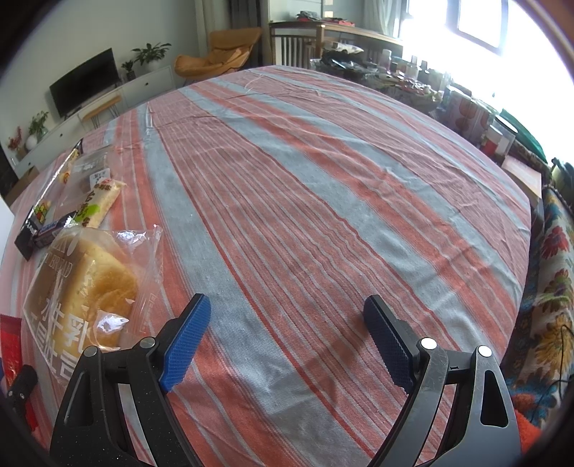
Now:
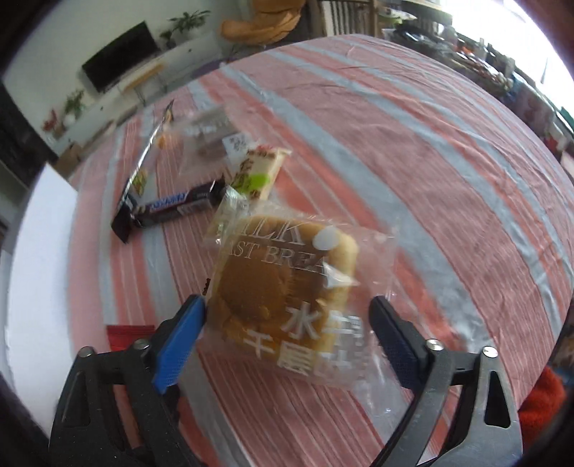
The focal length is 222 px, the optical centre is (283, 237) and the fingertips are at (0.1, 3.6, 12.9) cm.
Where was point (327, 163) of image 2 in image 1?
[152, 191]
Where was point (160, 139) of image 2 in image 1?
[64, 175]
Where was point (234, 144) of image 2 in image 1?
[96, 179]
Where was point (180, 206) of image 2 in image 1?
[53, 231]
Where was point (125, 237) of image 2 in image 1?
[28, 256]
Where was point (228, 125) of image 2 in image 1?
[101, 162]
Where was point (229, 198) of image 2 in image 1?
[65, 224]
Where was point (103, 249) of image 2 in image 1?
[17, 265]
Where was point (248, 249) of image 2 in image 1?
[49, 254]
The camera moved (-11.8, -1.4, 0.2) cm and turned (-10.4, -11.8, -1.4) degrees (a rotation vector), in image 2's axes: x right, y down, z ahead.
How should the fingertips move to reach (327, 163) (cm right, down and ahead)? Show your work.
In image 1: (152, 191)
Lens distortion: too large to triangulate
Estimated depth: about 18.1 cm
Right of the camera: about 3.8 cm
Down from the camera: about -6.3 cm
Offset = (right, down, depth) - fingertips = (3.8, -6.3, 18.1) - (0.1, 3.6, 12.9) = (3.7, -9.9, 5.2) cm
Between the fingers? no
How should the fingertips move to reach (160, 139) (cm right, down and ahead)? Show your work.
In image 1: (64, 175)
Lens distortion: too large to triangulate
Estimated depth: about 23.7 cm
Right of the camera: about -16.1 cm
Down from the camera: about -12.8 cm
Offset = (right, down, depth) - fingertips = (-16.1, -12.8, 23.7) - (0.1, 3.6, 12.9) = (-16.2, -16.4, 10.8) cm
Between the fingers? no
